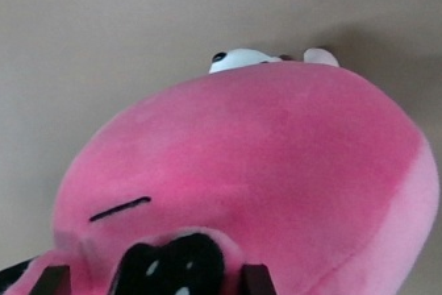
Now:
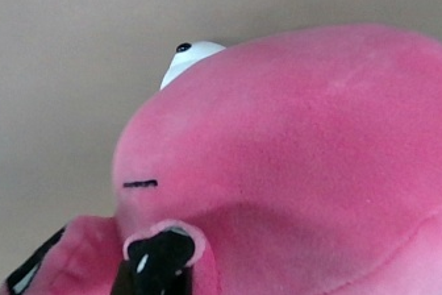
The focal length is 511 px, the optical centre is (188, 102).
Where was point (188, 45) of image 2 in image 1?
[224, 54]
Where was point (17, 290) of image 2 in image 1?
moved
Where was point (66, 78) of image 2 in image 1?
[115, 93]
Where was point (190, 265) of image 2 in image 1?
moved
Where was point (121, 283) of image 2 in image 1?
on the gripper
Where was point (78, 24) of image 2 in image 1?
[121, 41]
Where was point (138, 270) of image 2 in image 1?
on the gripper
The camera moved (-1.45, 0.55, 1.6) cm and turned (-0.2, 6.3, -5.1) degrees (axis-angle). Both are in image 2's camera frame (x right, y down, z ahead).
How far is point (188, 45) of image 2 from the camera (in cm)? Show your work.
In image 1: (224, 54)
Lens distortion: small
Without the rotation = (224, 54) rotated by (0.2, -6.3, 5.1) degrees = (172, 53)
Shift in x = 172 - 188 = -16 px
Pixels from centre = 172 - 188 = -16 px
Depth = (focal length × move right - pixels from centre × move ahead) / shift = (511 × (-1.45) - (-16) × 1.6) / (-16) = (-740.95 - (-25.6)) / (-16) = -715.35 / (-16) = 44.7 cm
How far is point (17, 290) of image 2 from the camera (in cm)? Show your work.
In image 1: it moved, so can't triangulate
Depth by eye ≈ 17.1 cm
